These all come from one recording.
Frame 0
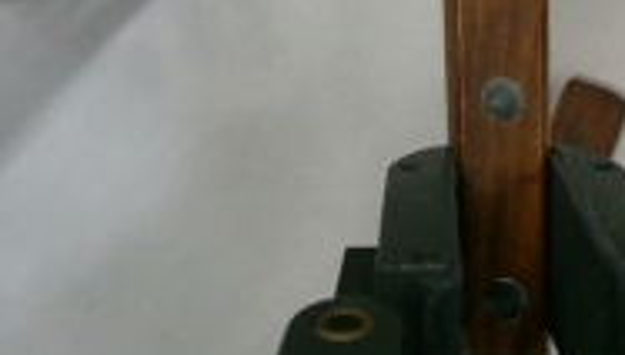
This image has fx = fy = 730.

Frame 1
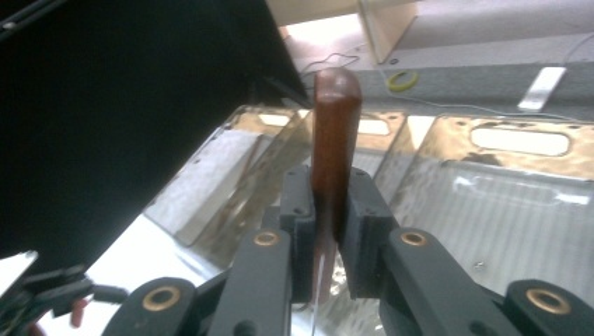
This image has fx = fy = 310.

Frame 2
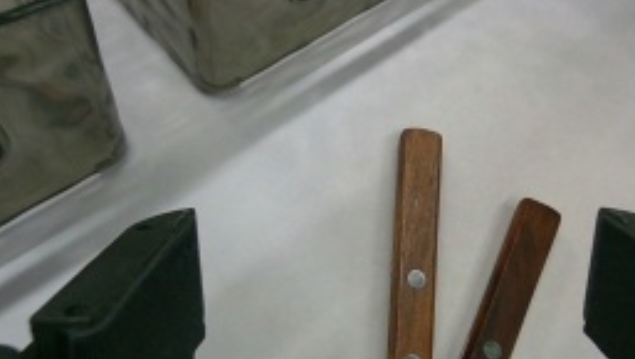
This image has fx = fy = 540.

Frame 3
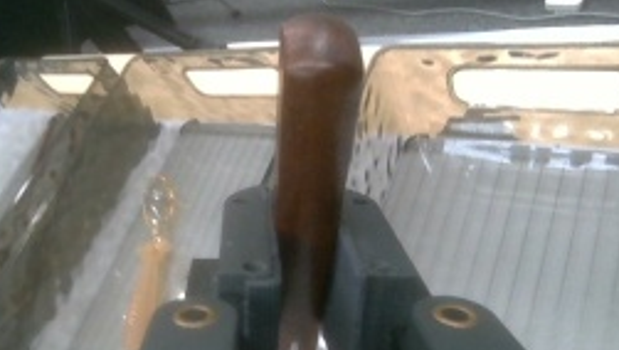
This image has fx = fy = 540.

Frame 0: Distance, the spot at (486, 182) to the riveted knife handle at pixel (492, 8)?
2.1 centimetres
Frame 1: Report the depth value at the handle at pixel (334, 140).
7.4 centimetres
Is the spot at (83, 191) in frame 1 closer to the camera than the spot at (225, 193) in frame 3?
no
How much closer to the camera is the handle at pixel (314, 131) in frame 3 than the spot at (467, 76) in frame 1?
135.1 centimetres
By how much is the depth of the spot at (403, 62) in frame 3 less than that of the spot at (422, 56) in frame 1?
136.6 centimetres
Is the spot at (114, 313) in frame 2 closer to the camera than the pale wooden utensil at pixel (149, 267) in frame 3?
yes
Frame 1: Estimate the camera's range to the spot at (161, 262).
49.8 centimetres
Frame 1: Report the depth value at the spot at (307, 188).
8.7 centimetres
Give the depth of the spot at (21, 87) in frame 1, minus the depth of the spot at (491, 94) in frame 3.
73.0 centimetres
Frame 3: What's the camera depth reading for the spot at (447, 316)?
7.2 centimetres
